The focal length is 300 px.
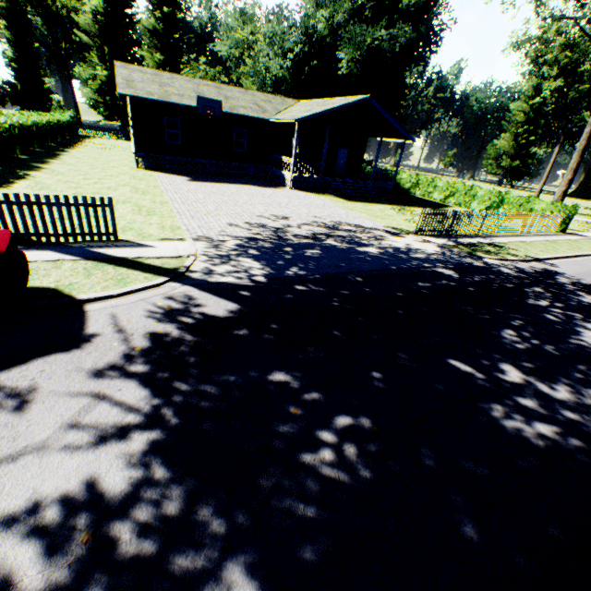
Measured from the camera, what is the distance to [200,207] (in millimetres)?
13750

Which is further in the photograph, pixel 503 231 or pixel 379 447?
pixel 503 231

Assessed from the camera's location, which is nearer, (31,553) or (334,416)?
(31,553)

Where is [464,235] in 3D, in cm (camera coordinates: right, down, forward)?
(875, -308, 1526)

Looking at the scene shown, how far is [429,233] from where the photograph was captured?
49.9 ft

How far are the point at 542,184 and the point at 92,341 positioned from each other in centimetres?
5589

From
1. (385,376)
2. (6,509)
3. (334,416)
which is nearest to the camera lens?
(6,509)

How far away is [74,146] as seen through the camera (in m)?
29.1

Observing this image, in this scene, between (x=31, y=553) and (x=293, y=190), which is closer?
(x=31, y=553)

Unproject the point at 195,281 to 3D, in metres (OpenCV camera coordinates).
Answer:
(-2.40, -0.34, 7.08)

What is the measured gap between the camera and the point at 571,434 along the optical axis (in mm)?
4355

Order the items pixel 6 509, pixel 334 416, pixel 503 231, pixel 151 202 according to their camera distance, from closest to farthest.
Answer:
pixel 6 509, pixel 334 416, pixel 151 202, pixel 503 231

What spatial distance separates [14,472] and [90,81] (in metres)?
54.6

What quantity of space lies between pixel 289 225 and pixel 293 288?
20.2 feet

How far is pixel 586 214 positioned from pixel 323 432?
48232 millimetres

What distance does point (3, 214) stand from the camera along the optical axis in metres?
7.22

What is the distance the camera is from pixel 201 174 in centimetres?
2305

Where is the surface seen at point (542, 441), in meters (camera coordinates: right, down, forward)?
(3.48, 2.06, 4.16)

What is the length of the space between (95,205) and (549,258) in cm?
1795

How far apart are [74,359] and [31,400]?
0.78 meters

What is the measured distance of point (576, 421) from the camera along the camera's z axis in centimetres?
461

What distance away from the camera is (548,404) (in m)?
4.88

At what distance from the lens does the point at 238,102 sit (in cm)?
2330
